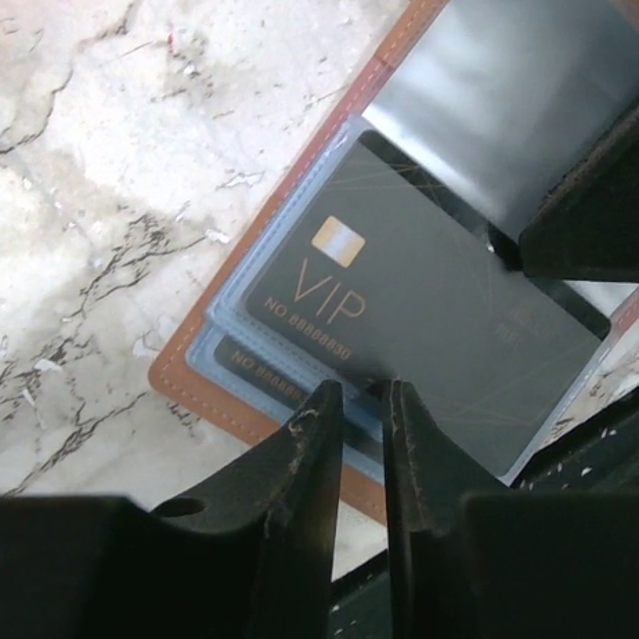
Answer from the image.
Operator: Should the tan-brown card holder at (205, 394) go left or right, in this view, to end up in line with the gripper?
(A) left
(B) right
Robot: B
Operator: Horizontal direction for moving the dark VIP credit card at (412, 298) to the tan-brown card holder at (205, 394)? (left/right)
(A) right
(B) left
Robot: B
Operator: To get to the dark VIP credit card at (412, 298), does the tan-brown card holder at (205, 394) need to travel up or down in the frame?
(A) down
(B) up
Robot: B
